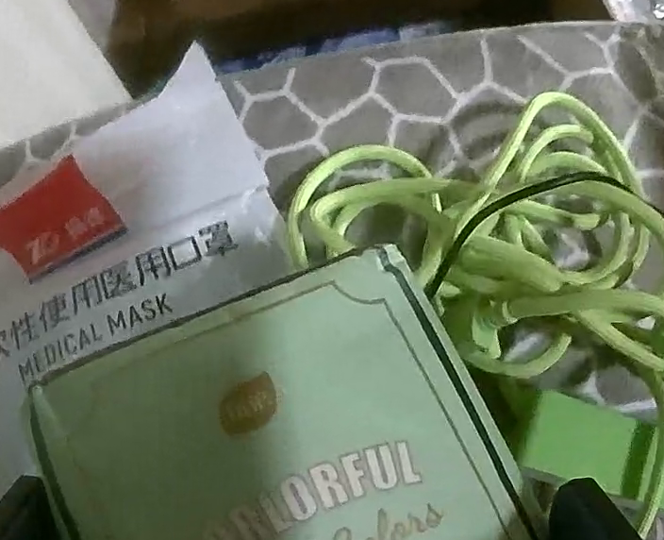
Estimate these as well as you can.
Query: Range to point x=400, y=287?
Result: 110mm.
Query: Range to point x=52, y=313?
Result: 179mm.
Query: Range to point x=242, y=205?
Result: 191mm.
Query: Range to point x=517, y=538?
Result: 90mm.
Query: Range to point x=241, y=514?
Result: 89mm.
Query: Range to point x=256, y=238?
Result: 186mm.
